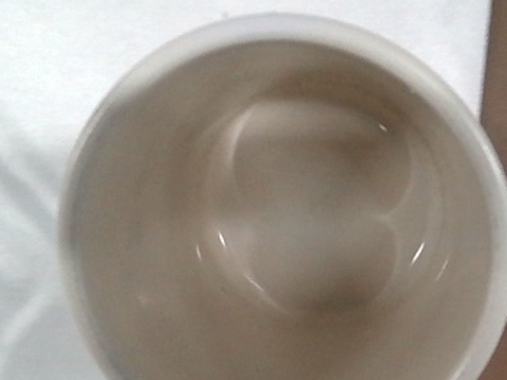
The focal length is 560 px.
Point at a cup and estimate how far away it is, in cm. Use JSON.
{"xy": [289, 244], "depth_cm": 18.8}
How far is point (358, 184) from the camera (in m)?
0.185
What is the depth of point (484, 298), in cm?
13.1
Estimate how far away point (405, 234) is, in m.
0.185
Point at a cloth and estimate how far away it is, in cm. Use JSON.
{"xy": [13, 5], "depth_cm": 33.0}
